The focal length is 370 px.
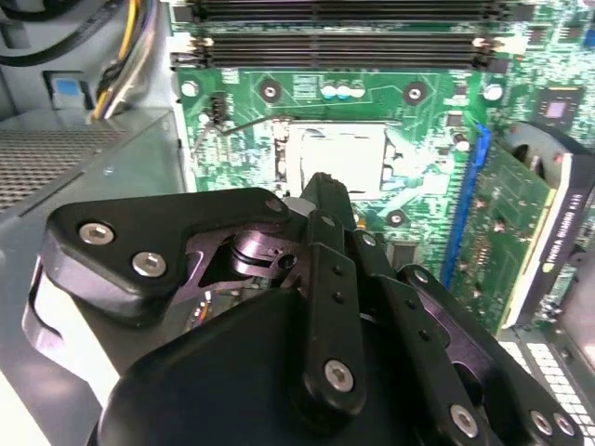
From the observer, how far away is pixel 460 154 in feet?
0.67

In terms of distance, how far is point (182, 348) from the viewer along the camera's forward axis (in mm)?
65

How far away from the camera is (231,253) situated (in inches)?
4.44

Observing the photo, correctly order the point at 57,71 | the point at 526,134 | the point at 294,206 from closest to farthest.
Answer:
the point at 294,206
the point at 526,134
the point at 57,71

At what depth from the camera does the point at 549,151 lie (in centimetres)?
14.2

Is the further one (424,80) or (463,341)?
(424,80)

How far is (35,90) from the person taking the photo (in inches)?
8.41

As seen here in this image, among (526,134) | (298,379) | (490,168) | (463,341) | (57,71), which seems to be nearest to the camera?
(298,379)

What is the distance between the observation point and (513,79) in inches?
7.12

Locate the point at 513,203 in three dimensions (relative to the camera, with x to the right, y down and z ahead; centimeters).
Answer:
(9.5, -0.8, 15.9)

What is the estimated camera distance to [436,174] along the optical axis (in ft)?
0.69

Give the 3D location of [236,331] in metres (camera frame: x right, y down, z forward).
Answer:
(-0.012, 0.022, 0.073)

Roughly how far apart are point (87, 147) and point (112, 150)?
0.53 inches

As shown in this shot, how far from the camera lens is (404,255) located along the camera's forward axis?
241mm

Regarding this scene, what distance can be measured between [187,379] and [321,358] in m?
0.02

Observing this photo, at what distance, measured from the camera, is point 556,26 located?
0.550 ft

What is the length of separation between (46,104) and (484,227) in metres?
0.26

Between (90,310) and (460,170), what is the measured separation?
197 millimetres

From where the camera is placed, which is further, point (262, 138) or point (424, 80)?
point (262, 138)

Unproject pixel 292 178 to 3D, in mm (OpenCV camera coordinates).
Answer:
(-2, -25, 215)

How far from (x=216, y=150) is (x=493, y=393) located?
17.8 centimetres

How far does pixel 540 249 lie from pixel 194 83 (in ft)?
0.60

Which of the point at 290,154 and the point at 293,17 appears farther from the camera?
the point at 290,154
